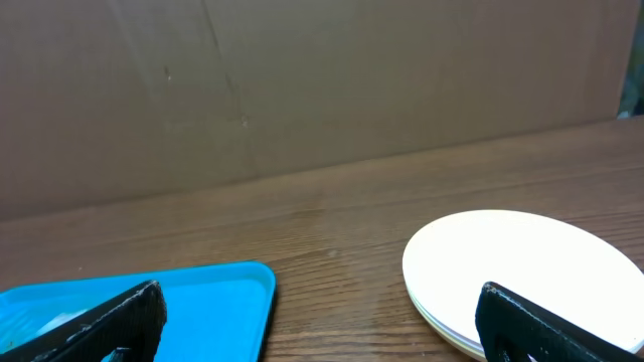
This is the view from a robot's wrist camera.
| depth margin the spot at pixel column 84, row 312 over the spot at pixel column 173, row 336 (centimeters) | 6.1 |
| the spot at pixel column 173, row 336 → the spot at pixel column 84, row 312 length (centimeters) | 14.8 |
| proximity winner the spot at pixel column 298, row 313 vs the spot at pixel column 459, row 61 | spot at pixel column 298, row 313 |
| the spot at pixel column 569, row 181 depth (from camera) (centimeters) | 43.3 |
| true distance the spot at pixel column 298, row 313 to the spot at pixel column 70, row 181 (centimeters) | 62.5 |
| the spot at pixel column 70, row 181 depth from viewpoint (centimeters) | 67.8 |
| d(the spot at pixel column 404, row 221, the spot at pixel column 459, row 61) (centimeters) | 29.6 |
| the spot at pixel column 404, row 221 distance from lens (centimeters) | 43.0 |
